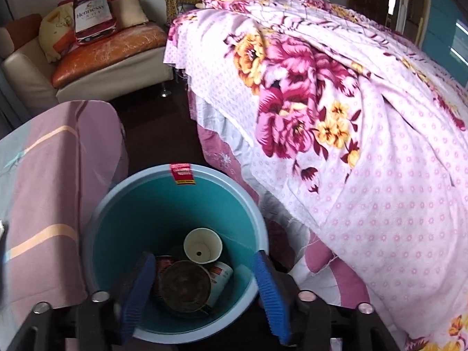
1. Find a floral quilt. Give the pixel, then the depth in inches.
(363, 135), 6.2 in
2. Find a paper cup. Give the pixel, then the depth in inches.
(202, 246), 16.4 in
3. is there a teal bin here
Yes
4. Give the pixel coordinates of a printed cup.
(220, 277)
